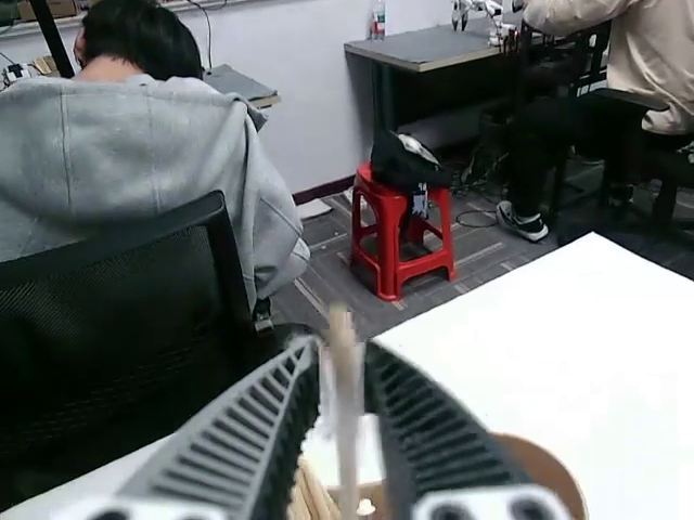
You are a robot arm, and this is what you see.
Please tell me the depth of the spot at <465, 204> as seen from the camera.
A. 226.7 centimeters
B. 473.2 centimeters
A.
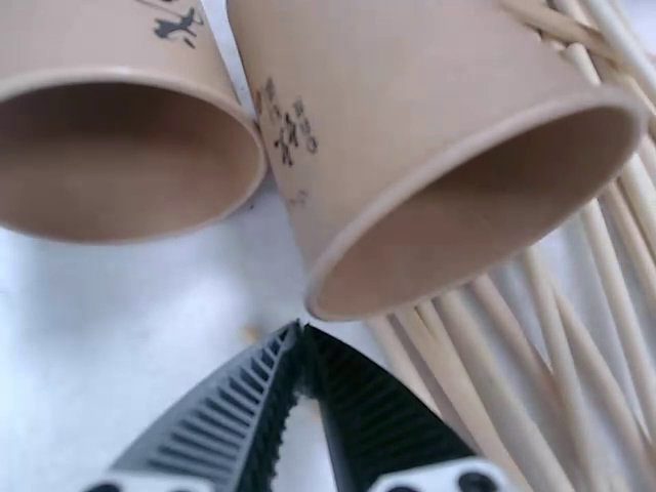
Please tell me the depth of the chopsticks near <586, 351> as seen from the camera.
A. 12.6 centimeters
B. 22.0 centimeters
A.
